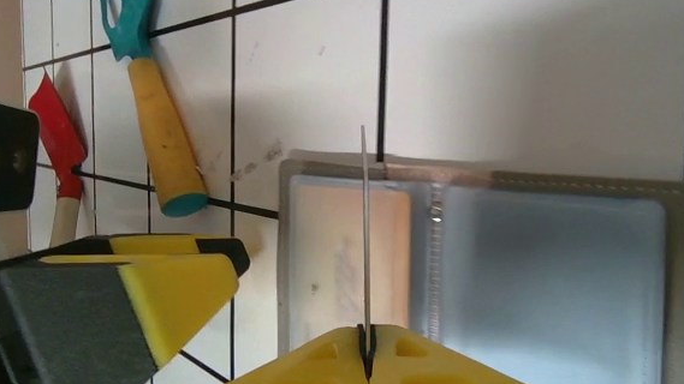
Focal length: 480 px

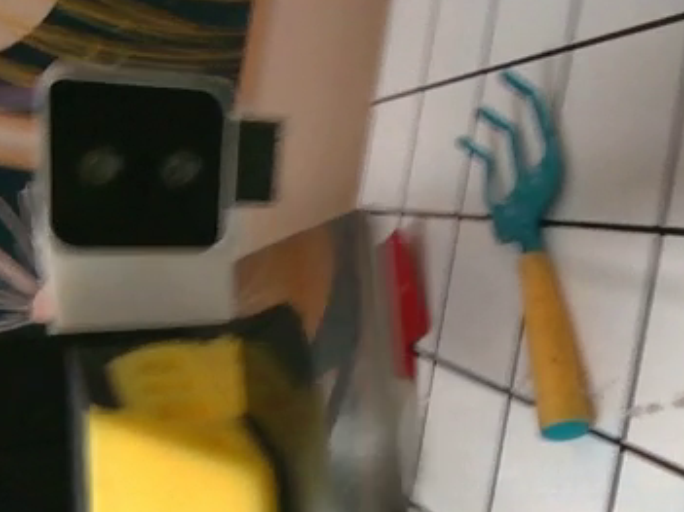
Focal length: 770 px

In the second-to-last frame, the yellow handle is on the left.
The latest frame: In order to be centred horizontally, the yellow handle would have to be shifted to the left.
